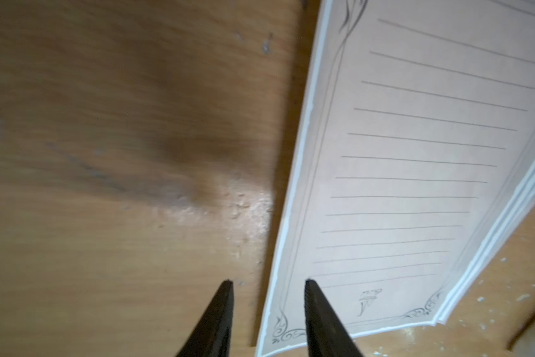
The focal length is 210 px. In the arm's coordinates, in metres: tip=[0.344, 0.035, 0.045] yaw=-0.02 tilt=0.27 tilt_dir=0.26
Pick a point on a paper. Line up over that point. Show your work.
Paper: at (428, 156)
Where the gripper would land: (250, 240)
Error right in the image ≈ 0.111 m
Error up in the image ≈ 0.040 m
Image right, in the arm's axes = (cos(yaw), sin(yaw)) = (cos(-0.02), sin(-0.02)) = (1.000, -0.020)
Image up, in the arm's axes = (-sin(yaw), cos(yaw)) = (0.020, 1.000)
Move = error right × image right + error up × image up = 0.111 × (1.000, -0.020) + 0.040 × (0.020, 1.000) = (0.112, 0.038) m
Goal = tip + move = (0.344, 0.035) + (0.112, 0.038) = (0.456, 0.073) m
Length of the move = √(0.112² + 0.038²) = 0.118 m
Already lined up (within 0.02 m)? 0.118 ≥ 0.02, so no
